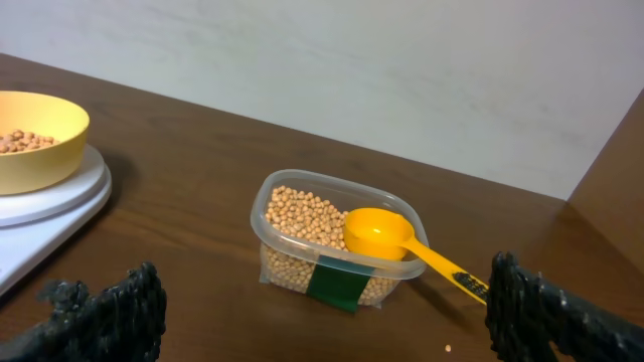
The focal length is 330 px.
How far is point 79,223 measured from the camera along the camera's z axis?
0.28 metres

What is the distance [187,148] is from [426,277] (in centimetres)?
35.9

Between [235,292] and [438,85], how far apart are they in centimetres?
48.1

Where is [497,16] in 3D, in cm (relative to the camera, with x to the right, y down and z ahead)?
(28.6, -26.1, 51.7)

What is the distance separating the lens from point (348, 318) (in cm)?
29.0

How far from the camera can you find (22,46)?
0.56 meters

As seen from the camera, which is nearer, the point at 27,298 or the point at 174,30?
the point at 27,298

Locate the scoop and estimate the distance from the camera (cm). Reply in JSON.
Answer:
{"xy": [377, 231], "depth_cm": 31.8}

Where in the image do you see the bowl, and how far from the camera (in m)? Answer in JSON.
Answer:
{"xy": [29, 141], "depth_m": 0.315}

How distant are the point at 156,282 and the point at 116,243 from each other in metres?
0.25

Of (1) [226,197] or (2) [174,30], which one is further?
(2) [174,30]

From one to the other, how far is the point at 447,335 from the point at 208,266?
22.8 centimetres

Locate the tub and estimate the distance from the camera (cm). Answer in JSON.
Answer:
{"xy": [285, 272], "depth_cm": 28.0}

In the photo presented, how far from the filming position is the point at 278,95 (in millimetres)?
586

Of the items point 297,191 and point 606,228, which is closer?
point 297,191

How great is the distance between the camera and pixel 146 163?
413 millimetres

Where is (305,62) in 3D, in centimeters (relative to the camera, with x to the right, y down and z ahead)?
(-2.3, -19.9, 55.8)

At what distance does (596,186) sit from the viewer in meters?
0.63

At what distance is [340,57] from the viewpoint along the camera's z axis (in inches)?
21.72

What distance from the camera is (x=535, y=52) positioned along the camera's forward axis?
54.3 cm
